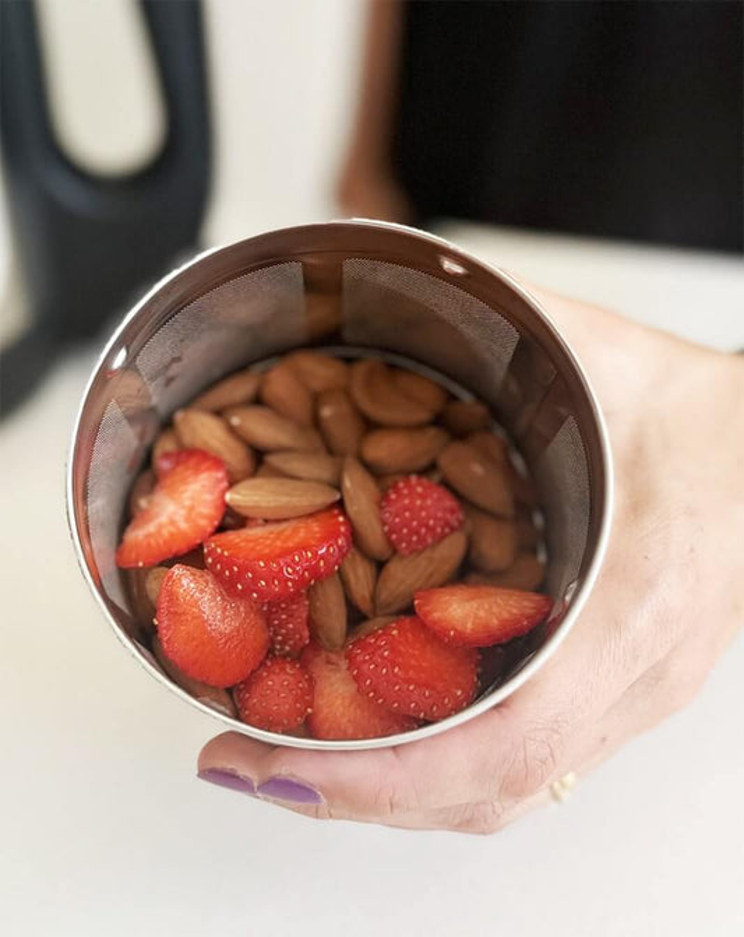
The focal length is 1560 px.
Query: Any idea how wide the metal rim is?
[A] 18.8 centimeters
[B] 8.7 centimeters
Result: B
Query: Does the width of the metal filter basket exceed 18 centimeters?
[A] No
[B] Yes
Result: A
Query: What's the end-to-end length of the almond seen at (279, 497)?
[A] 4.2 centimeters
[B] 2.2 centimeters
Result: B
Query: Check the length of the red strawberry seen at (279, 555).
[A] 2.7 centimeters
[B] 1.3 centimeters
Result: A
